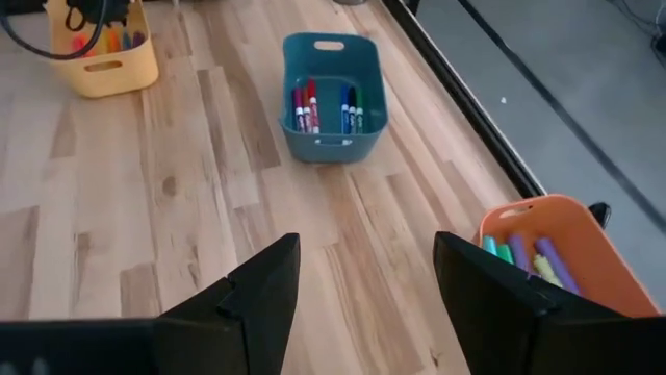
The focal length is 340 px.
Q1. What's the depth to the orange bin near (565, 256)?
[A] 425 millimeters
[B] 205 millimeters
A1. [A] 425 millimeters

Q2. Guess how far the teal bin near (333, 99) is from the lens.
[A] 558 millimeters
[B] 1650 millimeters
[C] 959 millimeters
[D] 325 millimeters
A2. [A] 558 millimeters

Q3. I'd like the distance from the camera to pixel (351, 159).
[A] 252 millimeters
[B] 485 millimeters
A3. [B] 485 millimeters

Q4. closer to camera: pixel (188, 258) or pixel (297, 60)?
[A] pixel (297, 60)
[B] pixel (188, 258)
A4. [B] pixel (188, 258)

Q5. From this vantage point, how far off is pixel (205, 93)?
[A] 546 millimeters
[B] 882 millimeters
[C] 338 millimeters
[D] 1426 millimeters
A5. [A] 546 millimeters

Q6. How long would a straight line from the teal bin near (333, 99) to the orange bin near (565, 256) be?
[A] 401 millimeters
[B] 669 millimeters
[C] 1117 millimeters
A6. [A] 401 millimeters

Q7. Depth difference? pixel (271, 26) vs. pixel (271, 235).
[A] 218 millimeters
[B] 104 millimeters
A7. [A] 218 millimeters

